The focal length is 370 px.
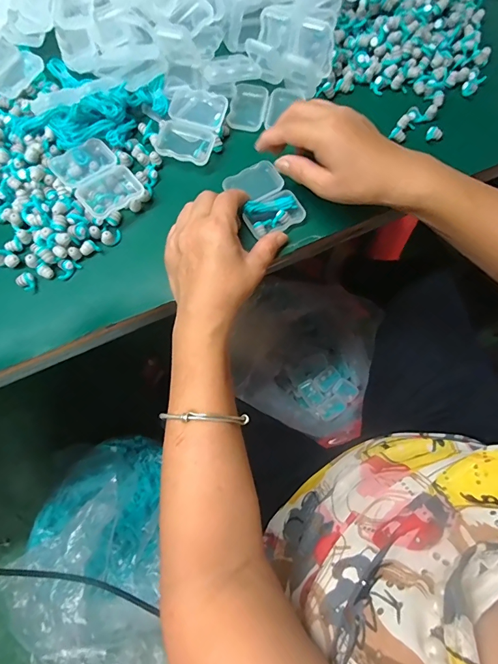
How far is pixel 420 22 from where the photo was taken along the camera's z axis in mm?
398

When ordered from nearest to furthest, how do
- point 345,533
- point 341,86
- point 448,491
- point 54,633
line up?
point 448,491 → point 345,533 → point 341,86 → point 54,633

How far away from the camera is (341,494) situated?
1.174 feet

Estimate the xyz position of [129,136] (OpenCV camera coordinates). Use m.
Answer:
(-0.123, -0.201, 0.384)

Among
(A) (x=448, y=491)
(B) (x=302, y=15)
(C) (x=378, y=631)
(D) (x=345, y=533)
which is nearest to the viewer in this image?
(C) (x=378, y=631)

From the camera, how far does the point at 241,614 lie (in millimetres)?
215

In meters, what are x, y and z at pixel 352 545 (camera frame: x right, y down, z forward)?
(0.076, 0.157, 0.274)

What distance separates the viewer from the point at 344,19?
1.335ft

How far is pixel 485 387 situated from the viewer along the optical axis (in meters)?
0.508

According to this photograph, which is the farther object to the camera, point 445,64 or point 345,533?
point 445,64

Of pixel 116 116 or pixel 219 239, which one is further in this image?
pixel 116 116

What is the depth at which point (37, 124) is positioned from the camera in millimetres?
368

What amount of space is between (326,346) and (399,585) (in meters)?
0.640

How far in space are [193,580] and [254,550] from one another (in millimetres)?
46

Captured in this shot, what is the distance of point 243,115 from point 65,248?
0.855 ft

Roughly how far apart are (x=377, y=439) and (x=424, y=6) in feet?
1.533

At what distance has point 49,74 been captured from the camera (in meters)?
0.408

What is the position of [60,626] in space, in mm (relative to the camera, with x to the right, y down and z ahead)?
(-278, 435, 552)

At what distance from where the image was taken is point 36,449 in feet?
3.442

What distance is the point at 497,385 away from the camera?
0.510m

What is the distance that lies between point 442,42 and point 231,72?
0.790 ft

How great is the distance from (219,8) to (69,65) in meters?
0.171

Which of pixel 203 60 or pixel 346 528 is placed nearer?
pixel 346 528
